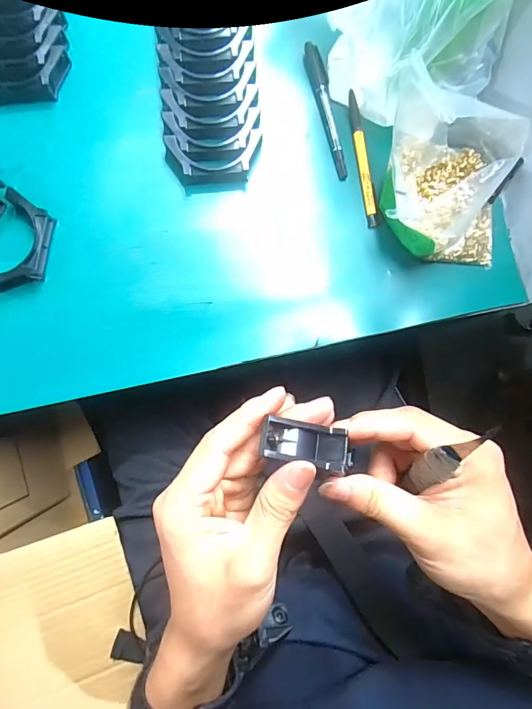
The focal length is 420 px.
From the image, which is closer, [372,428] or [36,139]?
[372,428]

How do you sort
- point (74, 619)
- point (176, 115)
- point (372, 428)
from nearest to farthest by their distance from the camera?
point (372, 428) → point (176, 115) → point (74, 619)

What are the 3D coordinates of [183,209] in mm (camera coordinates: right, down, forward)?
(-80, -140, 402)

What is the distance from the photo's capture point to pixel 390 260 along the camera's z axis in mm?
407

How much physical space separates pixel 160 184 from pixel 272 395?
0.29m

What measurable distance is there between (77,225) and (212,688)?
1.254 ft

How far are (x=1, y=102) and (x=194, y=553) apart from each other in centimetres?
44.9

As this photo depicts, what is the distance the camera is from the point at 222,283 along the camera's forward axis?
0.40 metres

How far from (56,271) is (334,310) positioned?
265 millimetres

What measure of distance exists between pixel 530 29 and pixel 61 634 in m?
0.71

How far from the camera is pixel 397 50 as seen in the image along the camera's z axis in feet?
1.07

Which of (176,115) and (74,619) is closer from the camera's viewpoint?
(176,115)

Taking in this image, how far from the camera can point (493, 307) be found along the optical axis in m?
0.41

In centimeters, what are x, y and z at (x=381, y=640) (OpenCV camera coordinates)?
(9.7, 24.1, 35.1)

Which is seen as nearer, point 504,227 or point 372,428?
point 372,428

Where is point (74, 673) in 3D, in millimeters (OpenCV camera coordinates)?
(-197, 327, 427)

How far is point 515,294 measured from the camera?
406mm

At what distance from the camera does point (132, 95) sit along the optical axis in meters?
0.41

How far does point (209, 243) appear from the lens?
401 millimetres

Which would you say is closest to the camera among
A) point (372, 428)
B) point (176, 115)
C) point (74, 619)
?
point (372, 428)

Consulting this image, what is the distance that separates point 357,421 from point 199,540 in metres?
0.10

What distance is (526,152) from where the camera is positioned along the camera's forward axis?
374 mm

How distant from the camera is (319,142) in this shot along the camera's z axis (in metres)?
0.41
